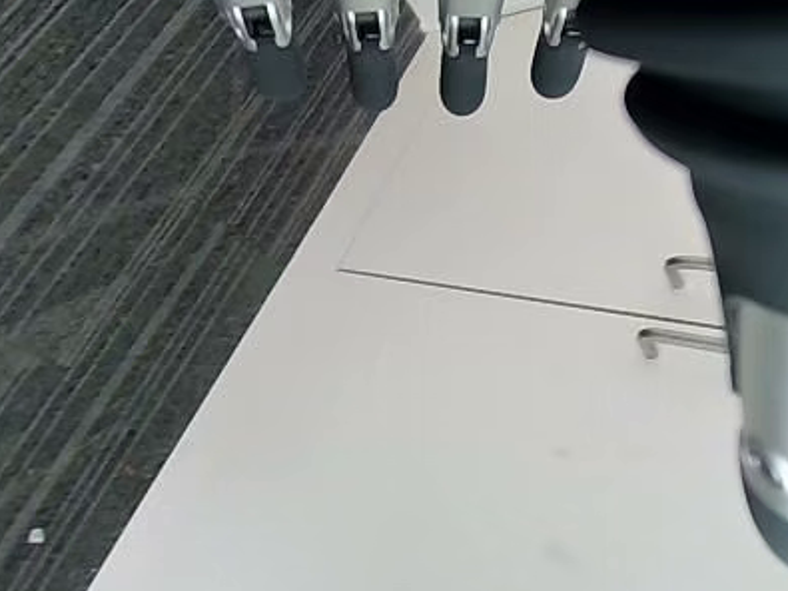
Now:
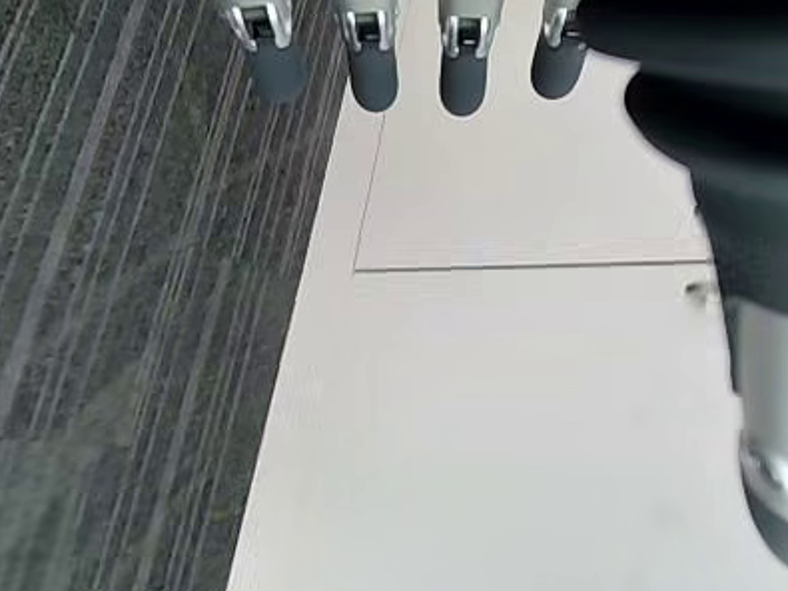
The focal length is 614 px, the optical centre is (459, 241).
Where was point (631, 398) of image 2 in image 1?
[564, 437]
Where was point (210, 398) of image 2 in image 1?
[161, 349]
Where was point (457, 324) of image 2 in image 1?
[419, 335]
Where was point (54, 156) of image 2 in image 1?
[96, 75]
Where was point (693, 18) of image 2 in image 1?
on the gripper
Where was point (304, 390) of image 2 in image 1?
[254, 370]
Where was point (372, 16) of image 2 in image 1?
on the gripper
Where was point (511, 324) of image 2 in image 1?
[470, 345]
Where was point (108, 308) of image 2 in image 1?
[95, 228]
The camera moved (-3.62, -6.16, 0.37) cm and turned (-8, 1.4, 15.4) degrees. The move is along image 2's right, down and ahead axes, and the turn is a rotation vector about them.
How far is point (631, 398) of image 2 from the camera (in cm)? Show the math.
In image 1: (564, 437)
Lens distortion: small
Without the rotation = (564, 437) rotated by (8, -1.4, -15.4) degrees = (581, 315)
Parallax in y = 315 - 398 = -83 px
Pixels from centre = 315 - 241 = 74 px
Depth = (focal length * move down - pixels from centre * move ahead) / parallax = (614 * (-6.16) - 74 * 0.37) / (-83) = (-3782.24 - 27.38) / (-83) = -3809.62 / (-83) = 45.9 cm
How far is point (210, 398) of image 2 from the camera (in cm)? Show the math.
In image 1: (161, 349)
Lens distortion: small
Without the rotation = (161, 349) rotated by (8, -1.4, -15.4) degrees = (177, 340)
Parallax in y = 340 - 398 = -58 px
Pixels from centre = 340 - 241 = 99 px
Depth = (focal length * move down - pixels from centre * move ahead) / parallax = (614 * (-6.16) - 99 * 0.37) / (-58) = (-3782.24 - 36.63) / (-58) = -3818.87 / (-58) = 65.8 cm
